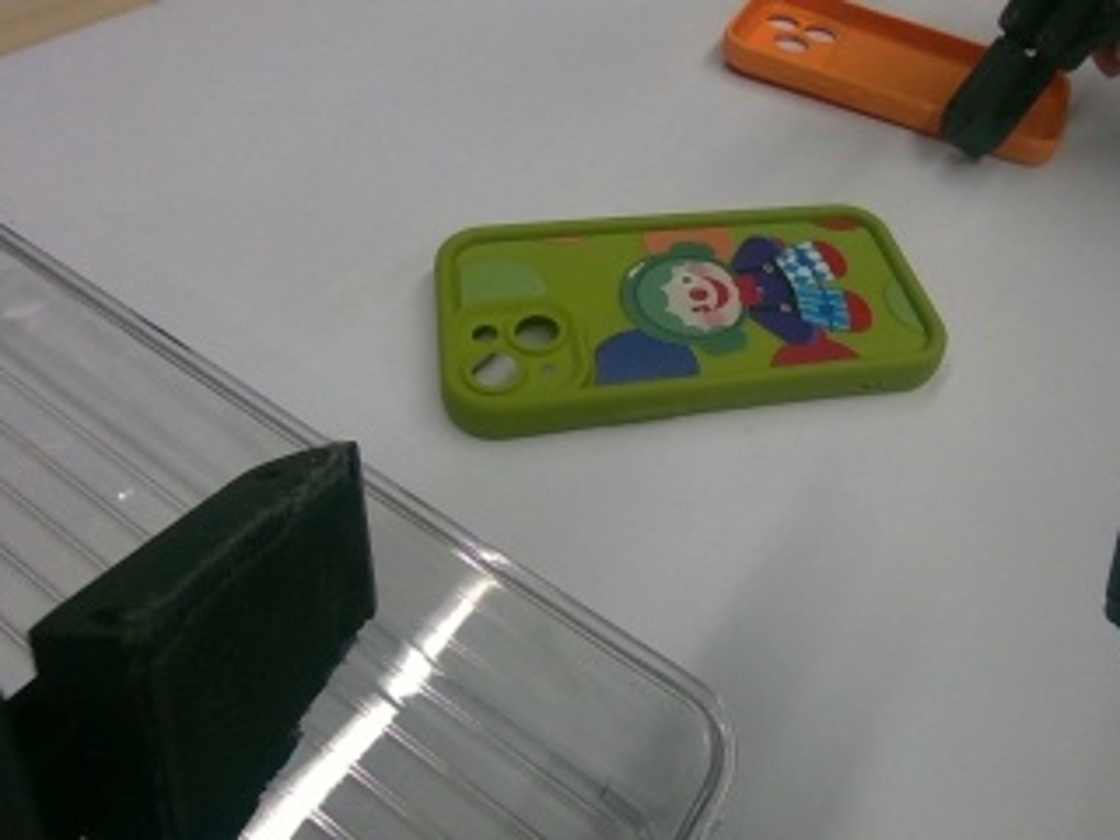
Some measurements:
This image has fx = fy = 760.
real length of the green clown phone case at x=652, y=316: 149 millimetres
camera depth of the orange case at x=827, y=47: 359 millimetres
the orange case at x=827, y=47 to the green clown phone case at x=652, y=316 straight line: 214 millimetres
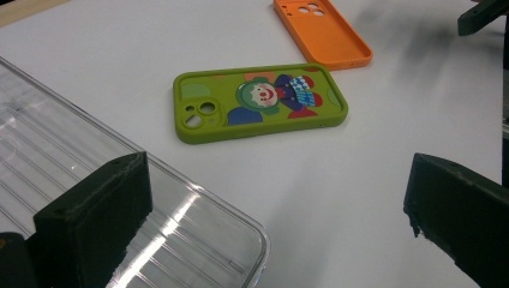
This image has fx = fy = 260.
camera depth of the green clown phone case at x=244, y=102: 226 millimetres
the orange case at x=333, y=47 to the green clown phone case at x=244, y=102 straight line: 151 millimetres
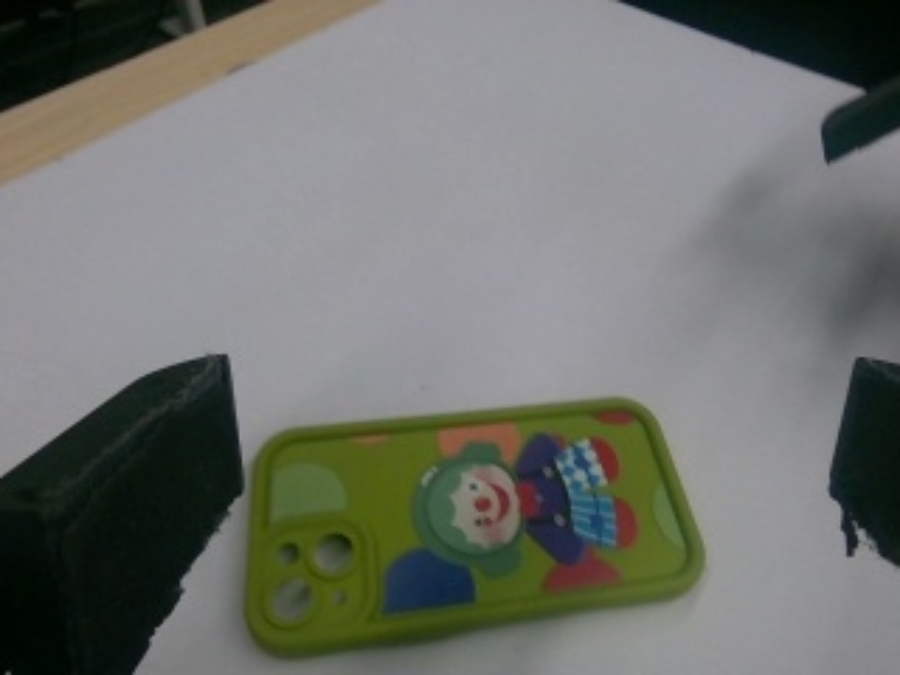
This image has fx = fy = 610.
camera depth of the green clown phone case: 204 millimetres
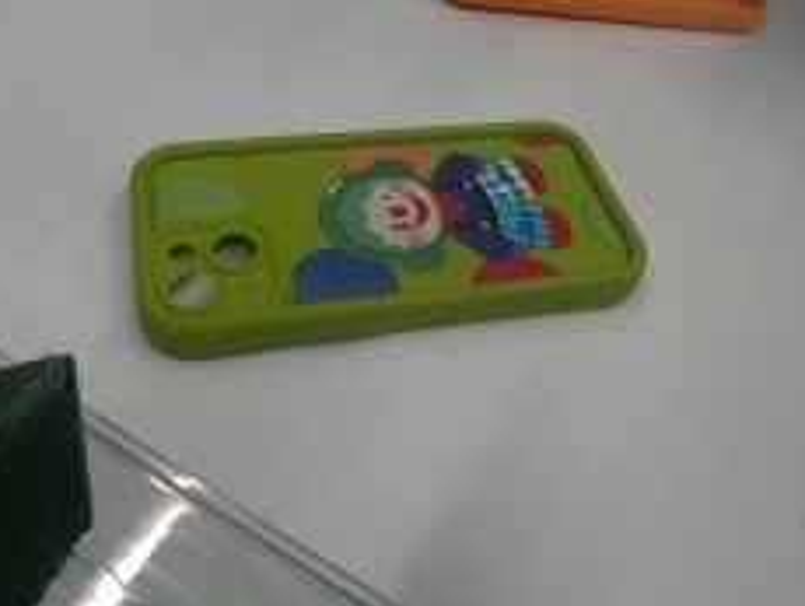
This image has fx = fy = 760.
camera depth of the green clown phone case: 221 millimetres
